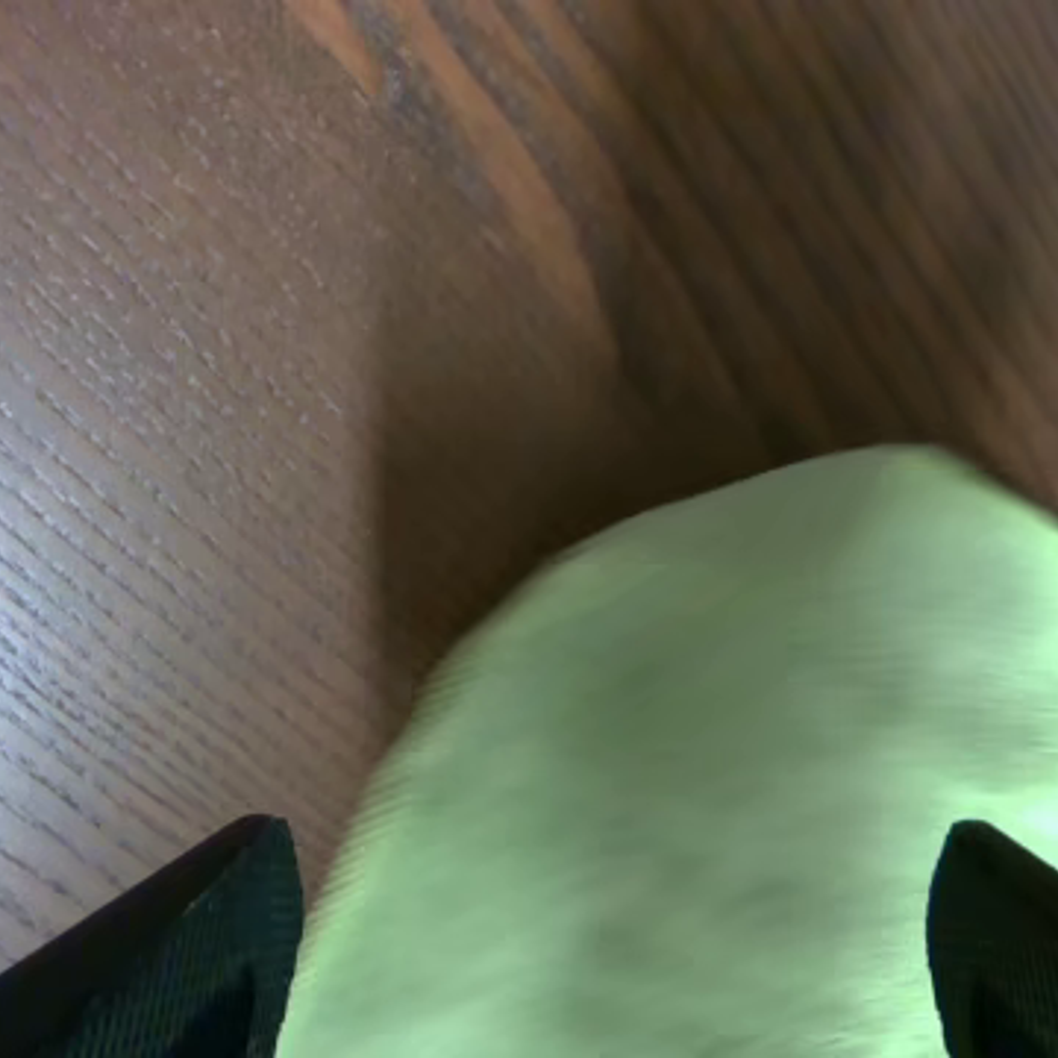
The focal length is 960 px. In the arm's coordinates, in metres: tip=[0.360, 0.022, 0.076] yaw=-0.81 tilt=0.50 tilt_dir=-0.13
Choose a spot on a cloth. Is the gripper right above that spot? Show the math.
Cloth: at (830, 662)
Spot straight below the gripper: (416, 646)
Gap right in the picture ~ 0.090 m
Gap up in the picture ~ -0.013 m
Picture right, in the arm's axes = (cos(yaw), sin(yaw)) = (cos(-0.81), sin(-0.81)) = (0.689, -0.724)
Picture up, in the arm's axes = (-sin(yaw), cos(yaw)) = (0.724, 0.689)
Move = gap right * picture right + gap up * picture up = 0.090 * (0.689, -0.724) + (-0.013) * (0.724, 0.689) = (0.053, -0.074) m
Goal = tip + move = (0.360, 0.022) + (0.053, -0.074) = (0.413, -0.052) m
Length of the move = sqrt(0.053**2 + (-0.074)**2) = 0.091 m
Lined up (within 0.02 m)? 0.091 >= 0.02, so no
